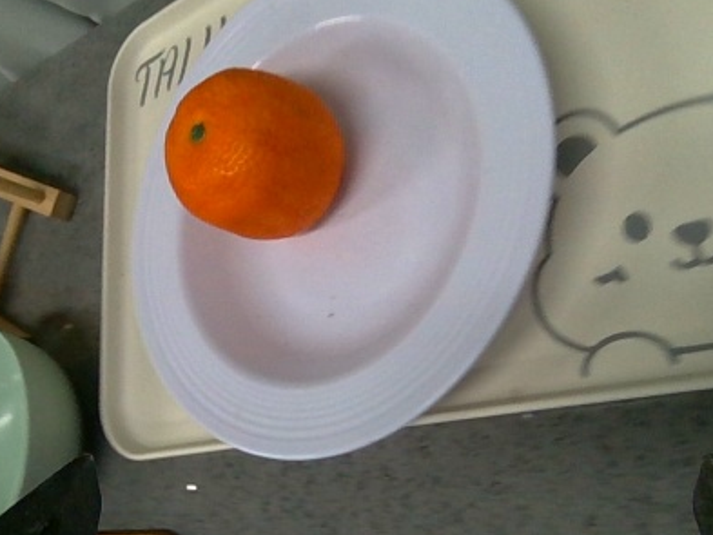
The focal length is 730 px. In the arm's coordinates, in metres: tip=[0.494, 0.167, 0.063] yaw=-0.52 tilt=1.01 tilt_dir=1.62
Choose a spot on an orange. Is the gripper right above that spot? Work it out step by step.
Orange: pixel (254, 147)
Spot straight below the gripper: (697, 500)
Gap right in the image ≈ -0.131 m
Gap up in the image ≈ 0.137 m
Image right, in the arm's axes = (cos(yaw), sin(yaw)) = (cos(-0.52), sin(-0.52)) = (0.868, -0.497)
Image up, in the arm's axes = (-sin(yaw), cos(yaw)) = (0.497, 0.868)
Move = gap right × image right + gap up × image up = -0.131 × (0.868, -0.497) + 0.137 × (0.497, 0.868) = (-0.046, 0.184) m
Target = tip + move = (0.494, 0.167) + (-0.046, 0.184) = (0.448, 0.351) m
Distance to move = √((-0.046)² + 0.184²) = 0.190 m
Lined up (within 0.02 m)? 0.190 ≥ 0.02, so no
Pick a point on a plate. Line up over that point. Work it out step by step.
Plate: pixel (311, 343)
Spot straight below the gripper: (697, 500)
Gap right in the image ≈ -0.153 m
Gap up in the image ≈ 0.069 m
Image right, in the arm's axes = (cos(yaw), sin(yaw)) = (cos(-0.52), sin(-0.52)) = (0.868, -0.497)
Image up, in the arm's axes = (-sin(yaw), cos(yaw)) = (0.497, 0.868)
Move = gap right × image right + gap up × image up = -0.153 × (0.868, -0.497) + 0.069 × (0.497, 0.868) = (-0.099, 0.136) m
Target = tip + move = (0.494, 0.167) + (-0.099, 0.136) = (0.395, 0.303) m
Distance to move = √((-0.099)² + 0.136²) = 0.168 m
Lined up before moving (within 0.02 m)? 0.168 ≥ 0.02, so no
